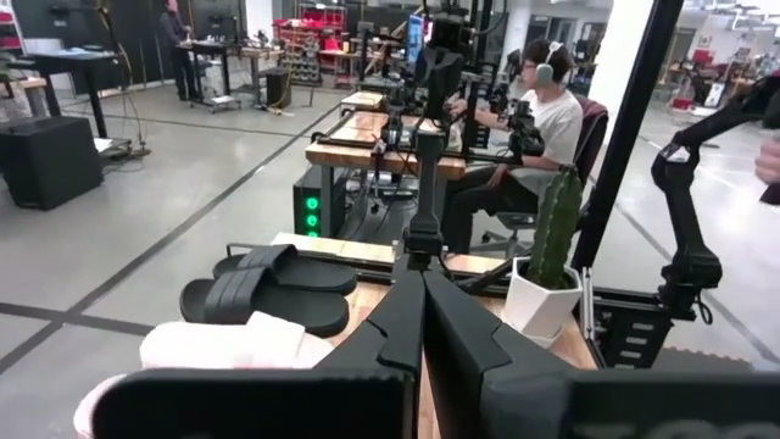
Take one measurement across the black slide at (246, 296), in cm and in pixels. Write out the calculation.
Real size ≈ 25.7 cm
Endpoints: (184, 290), (348, 308)
Apparent size = √((348 - 184)² + (308 - 290)²) = 165 px
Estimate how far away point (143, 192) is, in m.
3.383
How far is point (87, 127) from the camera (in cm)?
323.3
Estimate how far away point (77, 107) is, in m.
4.246
